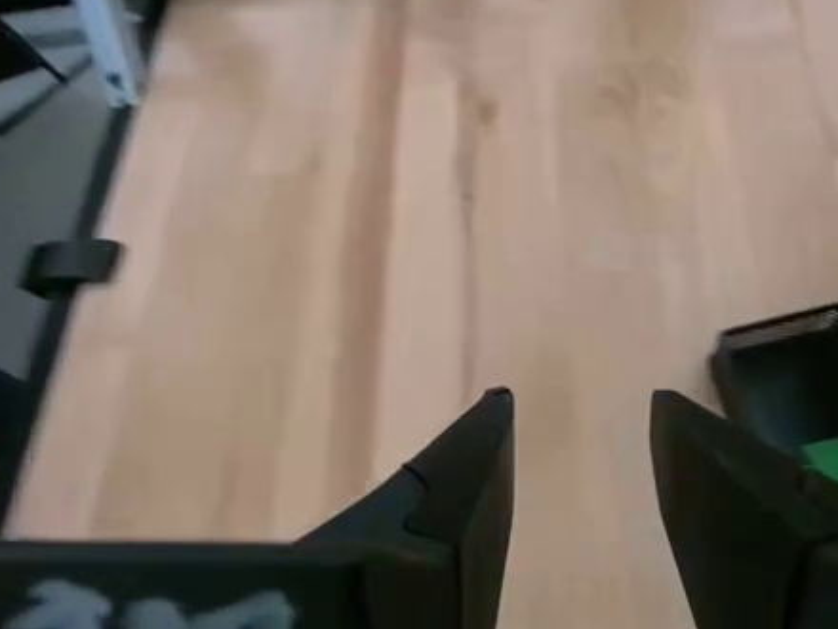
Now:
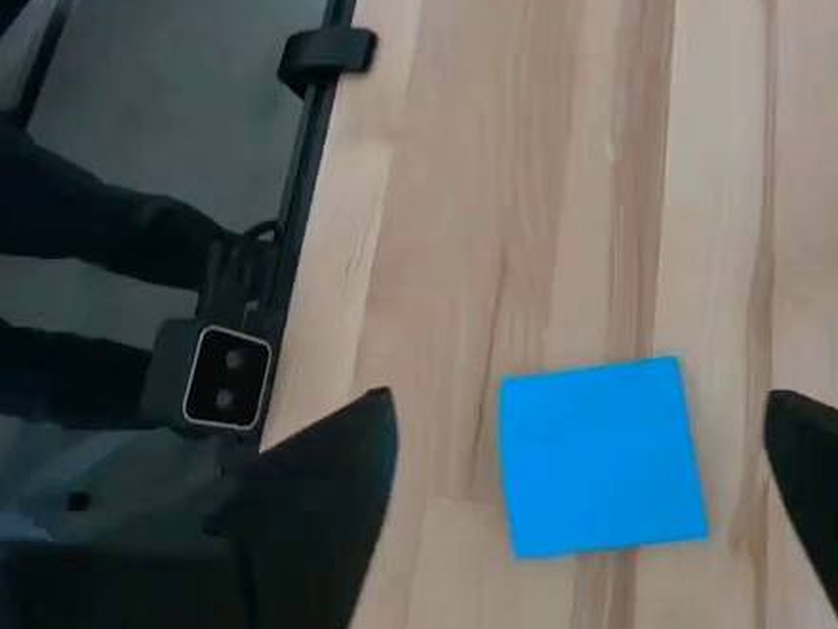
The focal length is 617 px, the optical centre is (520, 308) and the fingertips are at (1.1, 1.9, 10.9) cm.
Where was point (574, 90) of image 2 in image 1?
[303, 297]
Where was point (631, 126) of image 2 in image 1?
[352, 329]
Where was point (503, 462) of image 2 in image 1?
out of view
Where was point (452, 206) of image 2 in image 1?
[184, 416]
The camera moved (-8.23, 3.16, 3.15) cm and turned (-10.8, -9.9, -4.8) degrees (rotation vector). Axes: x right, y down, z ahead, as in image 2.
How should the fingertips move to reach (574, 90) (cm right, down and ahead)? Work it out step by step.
Same point in image 1: (303, 297)
Lens distortion: small
With the camera's turn undone = (303, 297) rotated by (10.8, 9.9, 4.8) degrees = (420, 168)
Parallax in x = 420 - 574 = -154 px
Pixels from centre = 420 - 520 = -100 px
Depth = (focal length * move right - pixels from centre * move ahead) / parallax = (617 * (-8.23) - (-100) * 3.15) / (-154) = (-5077.91 - (-315)) / (-154) = -4762.91 / (-154) = 30.9 cm
Right of the camera = (x - centre x) * depth / focal length = (574 - 520) * 30.9 / 617 = 2.7 cm
Down from the camera = (y - centre y) * depth / focal length = (90 - 308) * 30.9 / 617 = -10.9 cm
Offset = (right, down, depth) - fingertips = (2.7, -10.9, 30.9) - (1.1, 1.9, 10.9) = (1.6, -12.8, 20.0) cm
Would closing now pinch that exact spot? no
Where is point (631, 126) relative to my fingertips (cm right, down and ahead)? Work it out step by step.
Same point in image 1: (352, 329)
Lens distortion: small
With the camera's turn undone = (352, 329) rotated by (10.8, 9.9, 4.8) degrees = (465, 203)
Parallax in x = 465 - 631 = -166 px
Pixels from centre = 465 - 520 = -55 px
Depth = (focal length * move right - pixels from centre * move ahead) / parallax = (617 * (-8.23) - (-55) * 3.15) / (-166) = (-5077.91 - (-173.25)) / (-166) = -4904.66 / (-166) = 29.5 cm
Right of the camera = (x - centre x) * depth / focal length = (631 - 520) * 29.5 / 617 = 5.3 cm
Down from the camera = (y - centre y) * depth / focal length = (126 - 308) * 29.5 / 617 = -8.7 cm
Offset = (right, down, depth) - fingertips = (5.3, -8.7, 29.5) - (1.1, 1.9, 10.9) = (4.2, -10.6, 18.6) cm
Would closing now pinch that exact spot? no
